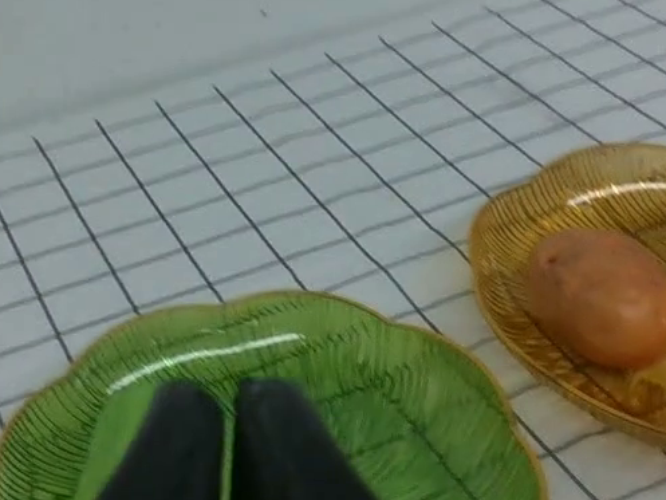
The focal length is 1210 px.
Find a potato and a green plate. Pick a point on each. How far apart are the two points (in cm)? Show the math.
Potato: pixel (603, 294), depth: about 59.7 cm
Green plate: pixel (406, 397), depth: about 60.8 cm
Offset in the image plane: about 10.9 cm
Depth offset = 60.8 - 59.7 = 1.1 cm
Straight-line distance = sqrt(offset in the image plane^2 + depth offset^2) = sqrt(10.9^2 + 1.1^2) = 11.0 cm
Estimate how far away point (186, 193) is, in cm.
80.2
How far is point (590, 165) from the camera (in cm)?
72.0
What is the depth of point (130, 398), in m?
0.60
